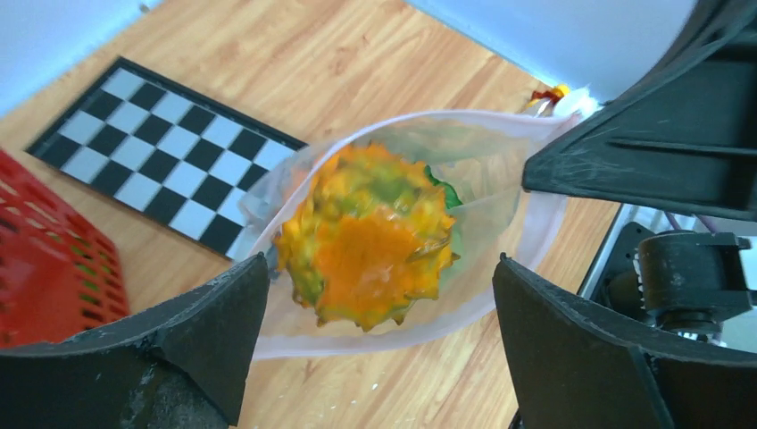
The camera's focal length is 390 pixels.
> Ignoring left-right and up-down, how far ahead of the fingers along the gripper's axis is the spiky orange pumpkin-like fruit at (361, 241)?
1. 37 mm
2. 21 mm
2
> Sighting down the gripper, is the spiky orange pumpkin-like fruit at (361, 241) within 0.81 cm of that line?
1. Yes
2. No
2
